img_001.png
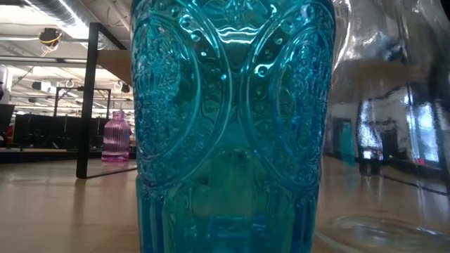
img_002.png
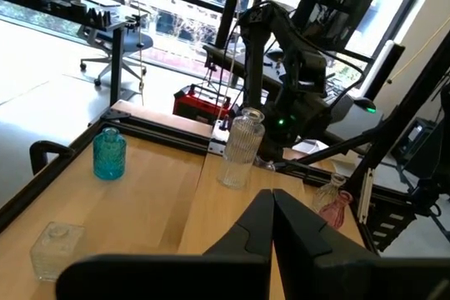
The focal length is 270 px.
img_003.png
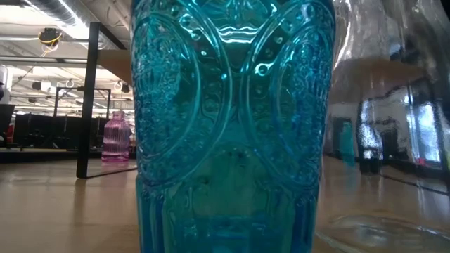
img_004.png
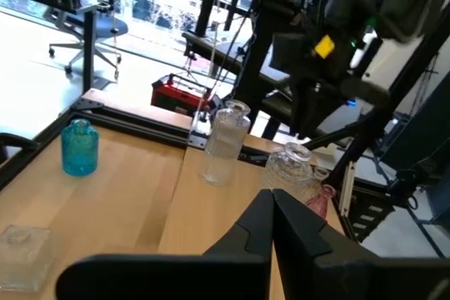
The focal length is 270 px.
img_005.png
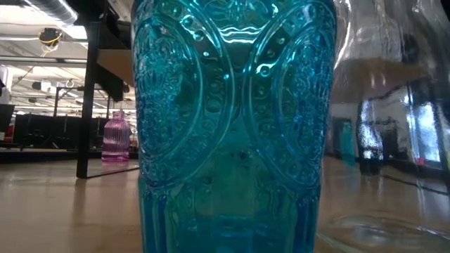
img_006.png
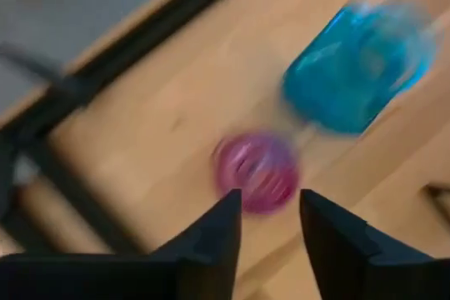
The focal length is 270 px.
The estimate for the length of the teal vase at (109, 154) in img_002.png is 11.6 centimeters.
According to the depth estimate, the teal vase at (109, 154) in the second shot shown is 55.5 centimeters from the camera.
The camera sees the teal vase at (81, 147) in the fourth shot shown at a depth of 51.0 centimeters.
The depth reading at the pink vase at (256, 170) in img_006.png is 25.5 centimeters.
